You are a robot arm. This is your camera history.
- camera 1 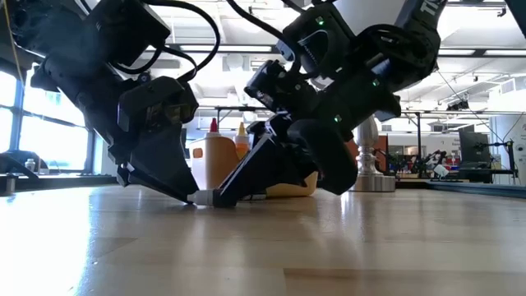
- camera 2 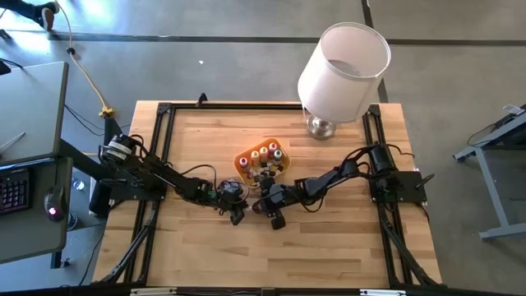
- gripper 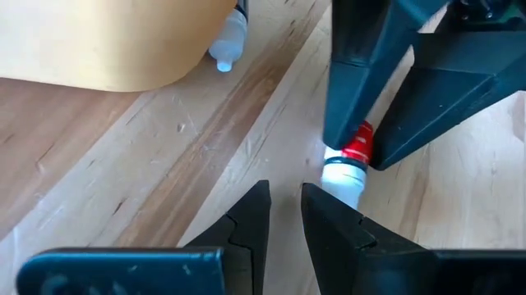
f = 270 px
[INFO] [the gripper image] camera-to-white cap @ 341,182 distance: 4.2 in
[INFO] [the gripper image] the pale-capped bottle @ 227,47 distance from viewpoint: 4.4 in
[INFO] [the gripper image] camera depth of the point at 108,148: 3.7 in
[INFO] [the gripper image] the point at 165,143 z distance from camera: 4.0 in
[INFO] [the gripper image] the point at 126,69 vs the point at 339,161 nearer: the point at 126,69
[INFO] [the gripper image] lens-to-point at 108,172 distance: 3.6 in
